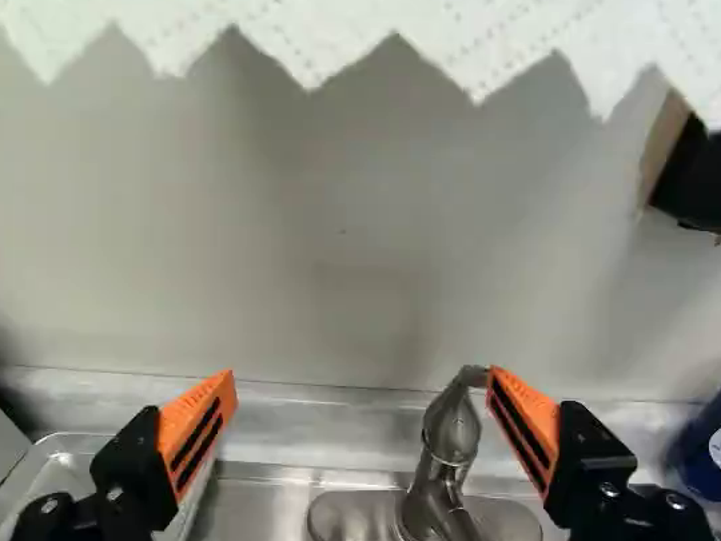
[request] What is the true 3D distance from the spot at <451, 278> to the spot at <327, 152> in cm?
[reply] 15.9
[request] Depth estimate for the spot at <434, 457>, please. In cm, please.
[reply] 25.1
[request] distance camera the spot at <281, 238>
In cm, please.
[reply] 29.4
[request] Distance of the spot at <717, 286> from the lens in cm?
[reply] 30.6
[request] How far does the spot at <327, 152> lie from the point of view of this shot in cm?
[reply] 25.8
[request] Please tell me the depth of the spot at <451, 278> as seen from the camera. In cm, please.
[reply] 30.9
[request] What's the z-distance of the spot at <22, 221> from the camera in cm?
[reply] 29.4
